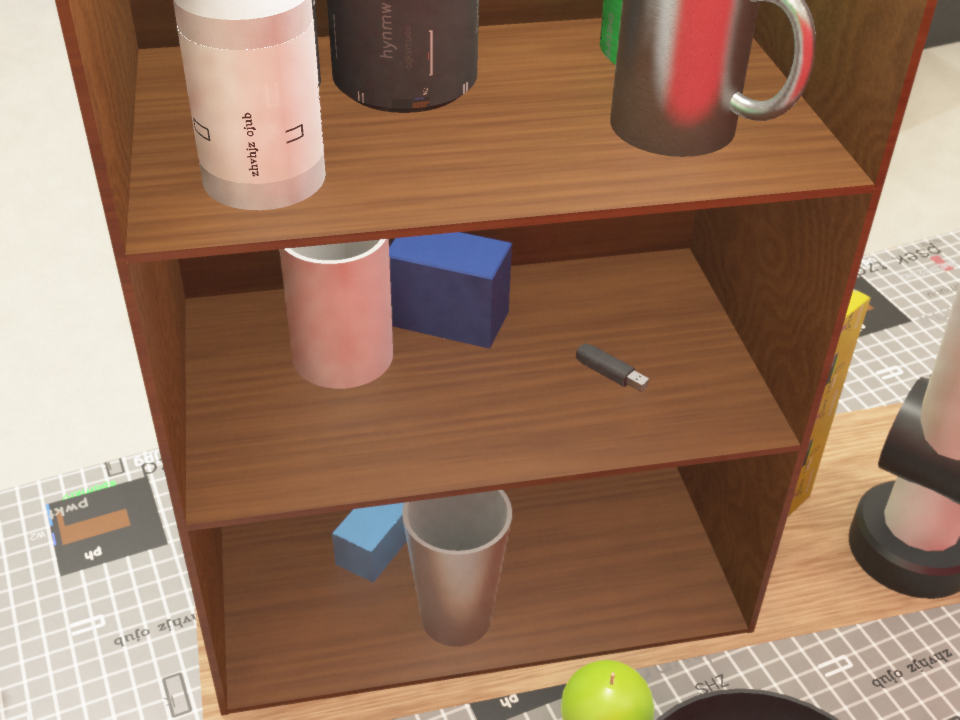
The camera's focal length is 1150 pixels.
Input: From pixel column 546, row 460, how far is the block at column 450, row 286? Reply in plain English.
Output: Going straight from pixel column 546, row 460 to the block at column 450, row 286 covers 13.4 cm.
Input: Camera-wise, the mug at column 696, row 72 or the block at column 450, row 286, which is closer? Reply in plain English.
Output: Comparing how far the mug at column 696, row 72 and the block at column 450, row 286 are from the camera, the nearer is the mug.
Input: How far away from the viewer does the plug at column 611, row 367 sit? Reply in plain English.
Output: The plug at column 611, row 367 appears at a camera distance of 74.3 cm.
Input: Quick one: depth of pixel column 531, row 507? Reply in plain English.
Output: In camera coordinates, pixel column 531, row 507 has a depth of 91.5 cm.
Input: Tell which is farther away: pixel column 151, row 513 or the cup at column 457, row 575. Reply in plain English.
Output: In terms of distance to the camera, between pixel column 151, row 513 and the cup at column 457, row 575 the larger belongs to pixel column 151, row 513.
